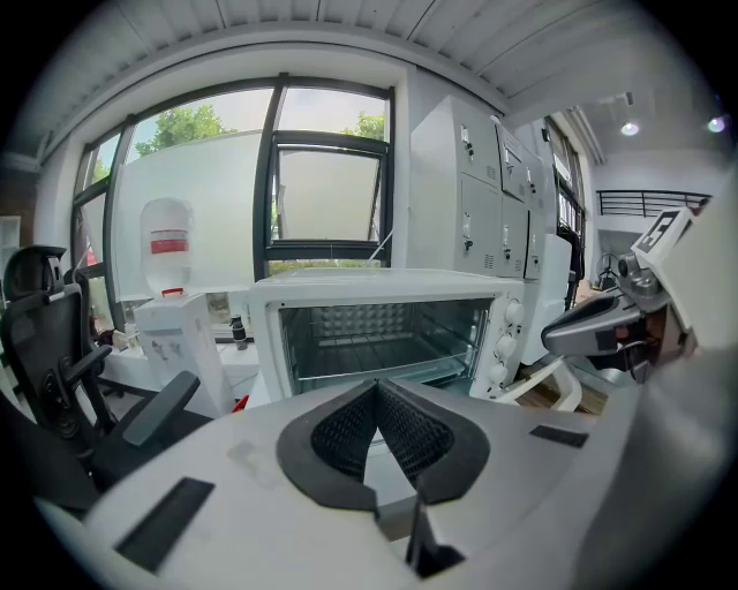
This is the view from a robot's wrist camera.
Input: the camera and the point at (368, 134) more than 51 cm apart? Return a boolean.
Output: true
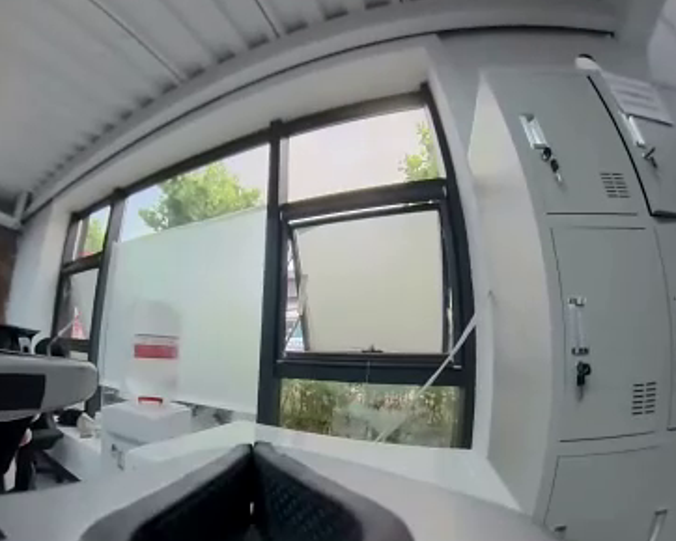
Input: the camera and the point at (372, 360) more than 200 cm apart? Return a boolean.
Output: false
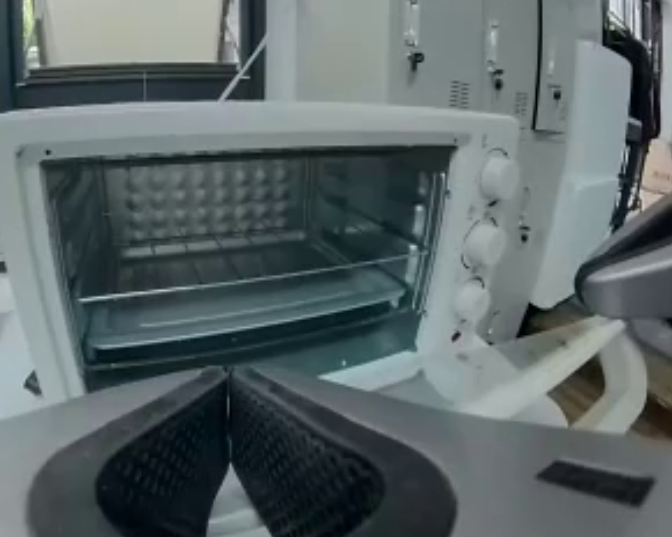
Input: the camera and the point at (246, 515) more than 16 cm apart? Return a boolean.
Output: true
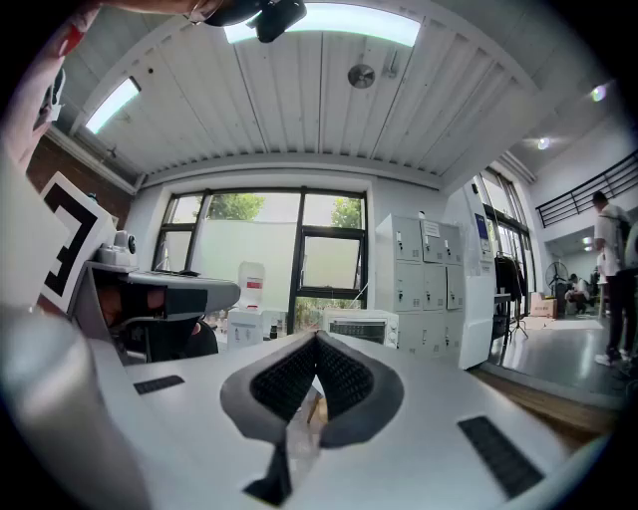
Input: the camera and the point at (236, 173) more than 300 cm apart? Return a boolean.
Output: false
